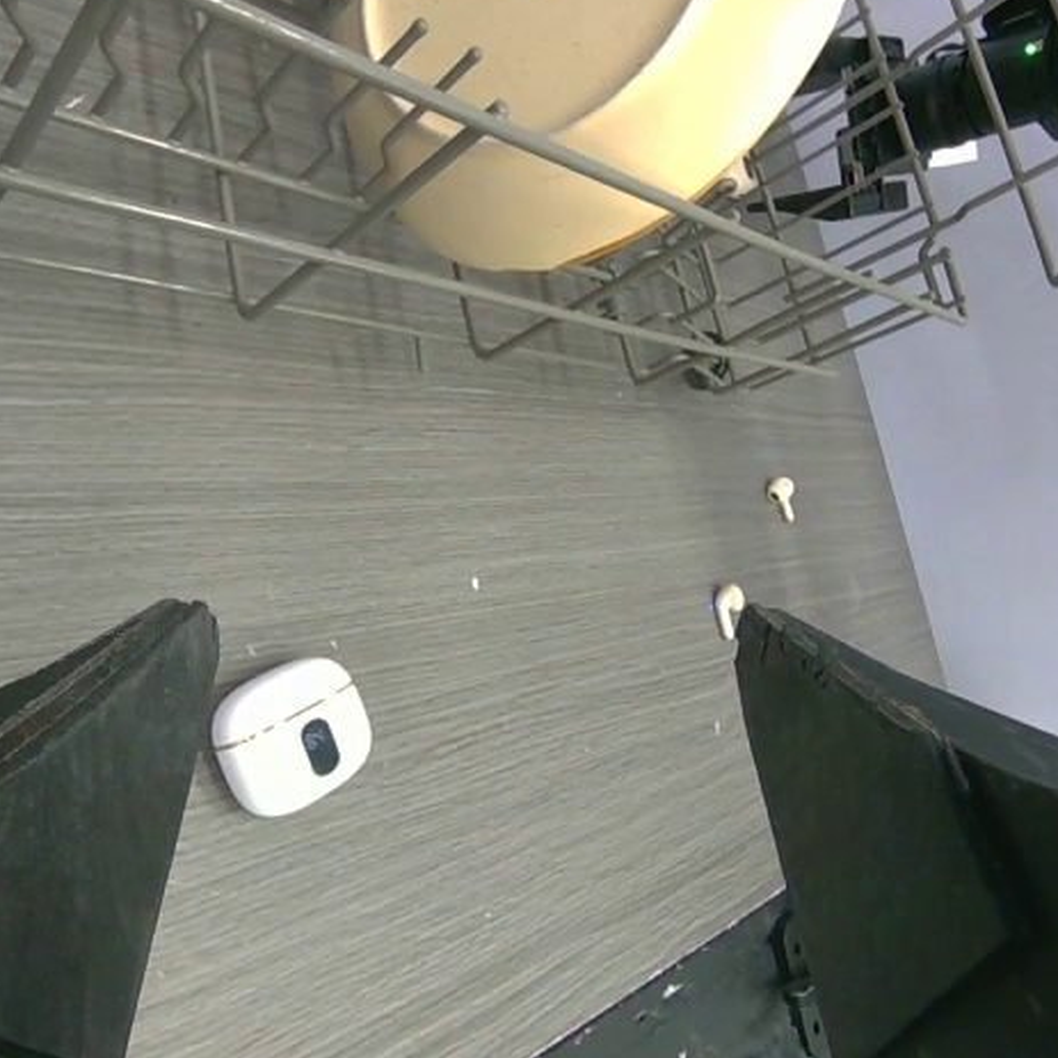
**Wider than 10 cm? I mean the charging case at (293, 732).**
No

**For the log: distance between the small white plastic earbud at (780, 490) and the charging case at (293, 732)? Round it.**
42 cm

